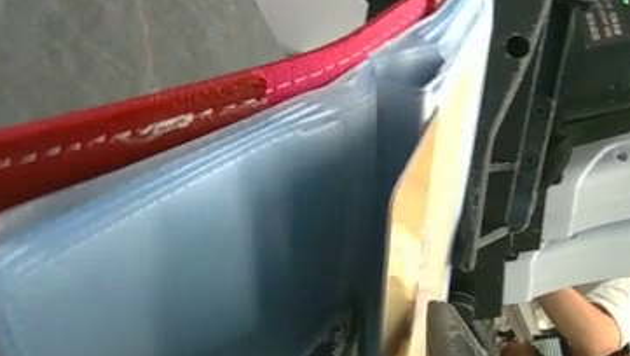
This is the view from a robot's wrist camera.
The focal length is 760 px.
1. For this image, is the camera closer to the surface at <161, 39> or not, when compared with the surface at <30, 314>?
no
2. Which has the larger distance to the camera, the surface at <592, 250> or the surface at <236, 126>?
The surface at <592, 250>.
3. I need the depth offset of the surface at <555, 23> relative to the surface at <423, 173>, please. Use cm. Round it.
Roughly 14 centimeters.
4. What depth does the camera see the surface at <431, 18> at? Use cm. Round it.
Roughly 14 centimeters from the viewpoint.
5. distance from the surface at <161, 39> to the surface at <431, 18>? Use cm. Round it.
My estimate is 36 centimeters.
